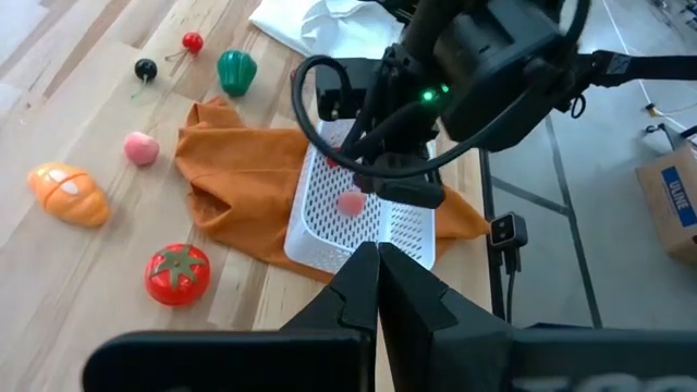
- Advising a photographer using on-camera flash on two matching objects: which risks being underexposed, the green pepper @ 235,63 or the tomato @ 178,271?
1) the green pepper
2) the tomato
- 1
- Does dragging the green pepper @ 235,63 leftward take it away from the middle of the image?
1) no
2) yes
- 2
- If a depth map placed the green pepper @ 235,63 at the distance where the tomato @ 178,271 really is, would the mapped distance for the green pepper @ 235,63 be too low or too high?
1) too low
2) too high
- 1
